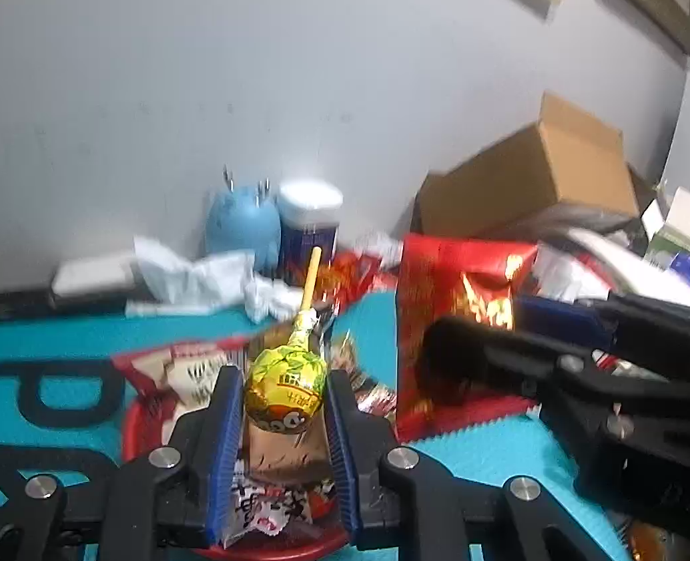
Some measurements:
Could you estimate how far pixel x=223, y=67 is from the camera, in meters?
I'd say 0.373 meters.
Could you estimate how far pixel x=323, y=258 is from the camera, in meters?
I'd say 0.474 meters.
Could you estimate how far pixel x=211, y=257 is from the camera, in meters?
I'd say 0.430 meters.
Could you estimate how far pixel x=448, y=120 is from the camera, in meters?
I'd say 0.524 meters.
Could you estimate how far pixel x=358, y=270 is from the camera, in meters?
I'd say 0.442 meters.
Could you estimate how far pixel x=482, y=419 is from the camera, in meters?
I'd say 0.131 meters.
